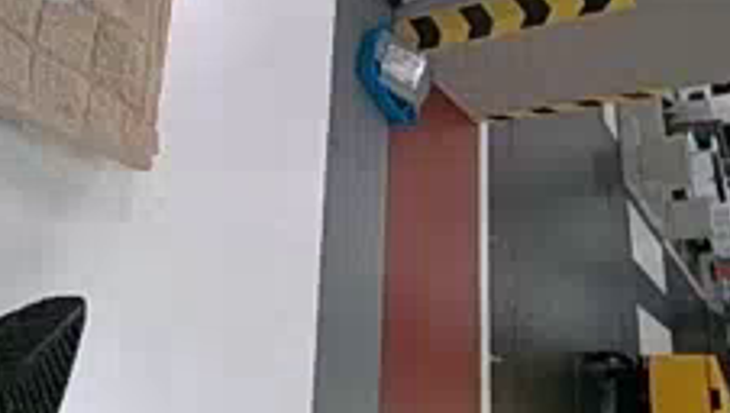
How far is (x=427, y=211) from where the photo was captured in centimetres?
260.2

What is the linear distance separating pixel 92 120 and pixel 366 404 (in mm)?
1875

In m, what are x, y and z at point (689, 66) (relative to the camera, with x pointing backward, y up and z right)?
(-2.468, 0.501, 1.151)

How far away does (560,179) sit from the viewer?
14.407 feet

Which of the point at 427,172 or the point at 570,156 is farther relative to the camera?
the point at 570,156

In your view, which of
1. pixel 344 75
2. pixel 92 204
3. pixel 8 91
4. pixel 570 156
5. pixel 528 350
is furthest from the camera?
pixel 570 156

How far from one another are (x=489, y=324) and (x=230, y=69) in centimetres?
278.5

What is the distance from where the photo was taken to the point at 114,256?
0.322 meters

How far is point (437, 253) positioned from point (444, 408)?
544mm

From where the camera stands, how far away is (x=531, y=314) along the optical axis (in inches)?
140.23

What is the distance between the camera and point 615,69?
2514 millimetres

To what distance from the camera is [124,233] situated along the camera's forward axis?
1.078 ft

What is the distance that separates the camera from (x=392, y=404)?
2221mm

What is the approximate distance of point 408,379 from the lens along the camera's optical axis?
232.9 cm

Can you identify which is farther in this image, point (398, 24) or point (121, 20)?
point (398, 24)

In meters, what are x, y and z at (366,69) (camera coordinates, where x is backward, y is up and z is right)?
(-2.176, 0.433, 0.004)

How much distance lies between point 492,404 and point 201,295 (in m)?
2.795

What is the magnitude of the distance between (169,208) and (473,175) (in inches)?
108.61

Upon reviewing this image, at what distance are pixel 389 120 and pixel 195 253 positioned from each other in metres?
2.026

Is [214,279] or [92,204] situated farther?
[214,279]

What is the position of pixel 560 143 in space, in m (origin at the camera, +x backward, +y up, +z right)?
(-4.490, 0.409, 1.246)

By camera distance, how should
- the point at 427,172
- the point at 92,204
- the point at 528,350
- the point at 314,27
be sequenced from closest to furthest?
the point at 92,204
the point at 314,27
the point at 427,172
the point at 528,350

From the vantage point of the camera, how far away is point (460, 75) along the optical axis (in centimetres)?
264.7
